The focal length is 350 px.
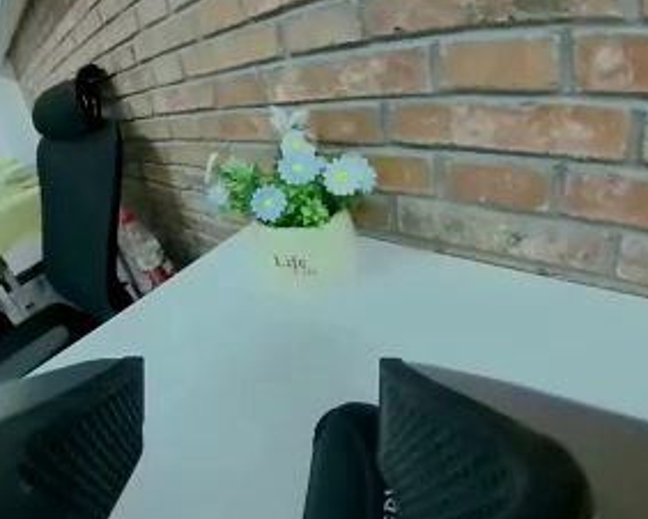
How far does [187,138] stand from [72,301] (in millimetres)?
651

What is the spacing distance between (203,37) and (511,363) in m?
0.583

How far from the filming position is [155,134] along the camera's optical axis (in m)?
0.696

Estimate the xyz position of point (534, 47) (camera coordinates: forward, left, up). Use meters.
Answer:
(0.251, -0.190, 0.173)

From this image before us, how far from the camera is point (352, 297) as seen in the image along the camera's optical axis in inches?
15.88

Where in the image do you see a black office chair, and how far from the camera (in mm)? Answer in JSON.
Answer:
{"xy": [74, 184], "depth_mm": 743}

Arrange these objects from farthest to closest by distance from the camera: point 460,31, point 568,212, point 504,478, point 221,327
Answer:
point 221,327 > point 568,212 > point 460,31 > point 504,478

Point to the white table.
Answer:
(623, 345)

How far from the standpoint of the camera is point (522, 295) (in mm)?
359

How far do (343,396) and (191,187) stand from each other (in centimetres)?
58.2

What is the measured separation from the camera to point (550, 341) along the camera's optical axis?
0.310 metres

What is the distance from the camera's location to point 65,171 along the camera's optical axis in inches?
30.06

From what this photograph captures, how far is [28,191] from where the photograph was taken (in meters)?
1.049

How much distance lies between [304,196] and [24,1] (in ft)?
4.257

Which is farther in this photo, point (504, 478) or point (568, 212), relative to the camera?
point (568, 212)

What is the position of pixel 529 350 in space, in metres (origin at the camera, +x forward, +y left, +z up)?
(0.308, -0.188, -0.086)

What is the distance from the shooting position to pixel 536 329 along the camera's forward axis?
1.060 feet

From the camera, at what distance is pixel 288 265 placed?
406 mm

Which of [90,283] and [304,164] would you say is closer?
[304,164]
